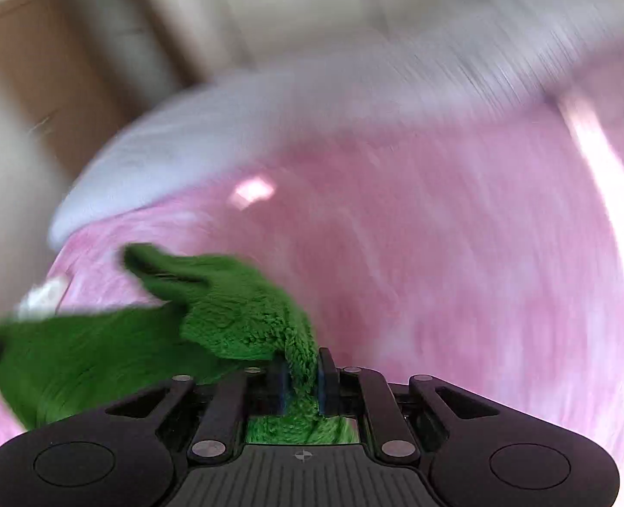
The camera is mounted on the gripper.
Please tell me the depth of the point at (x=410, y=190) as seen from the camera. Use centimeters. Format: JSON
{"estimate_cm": 42.0}
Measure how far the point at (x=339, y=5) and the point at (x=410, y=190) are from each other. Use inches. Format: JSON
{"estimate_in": 63.2}
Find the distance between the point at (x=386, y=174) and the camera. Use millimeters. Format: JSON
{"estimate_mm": 457}
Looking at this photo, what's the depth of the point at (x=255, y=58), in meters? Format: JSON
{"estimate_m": 1.626}
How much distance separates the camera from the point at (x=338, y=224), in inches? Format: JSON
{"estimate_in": 16.8}
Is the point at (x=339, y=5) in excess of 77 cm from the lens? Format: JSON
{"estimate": true}
